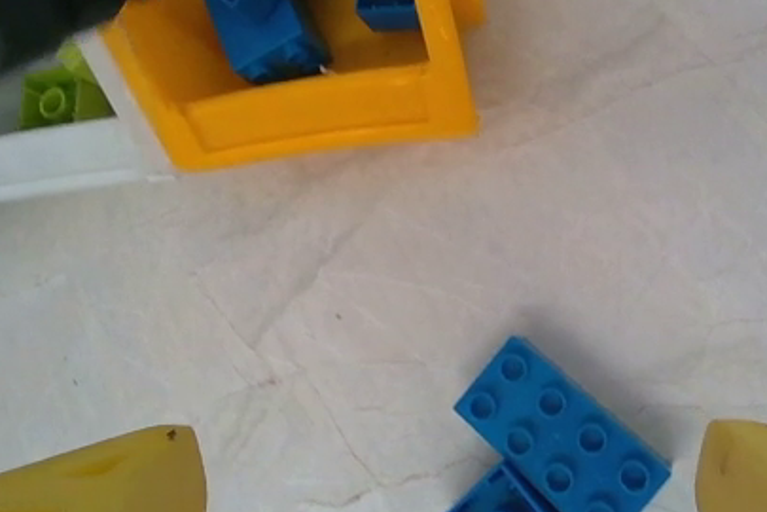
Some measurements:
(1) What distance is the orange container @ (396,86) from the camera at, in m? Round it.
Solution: Estimated at 0.25 m.
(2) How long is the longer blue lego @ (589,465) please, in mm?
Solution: I'd guess 62 mm.
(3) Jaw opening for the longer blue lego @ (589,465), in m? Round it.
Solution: Something like 0.03 m.
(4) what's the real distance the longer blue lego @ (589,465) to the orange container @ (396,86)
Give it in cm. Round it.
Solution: Best guess: 14 cm.
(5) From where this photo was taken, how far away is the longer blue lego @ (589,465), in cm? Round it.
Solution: That's 23 cm.
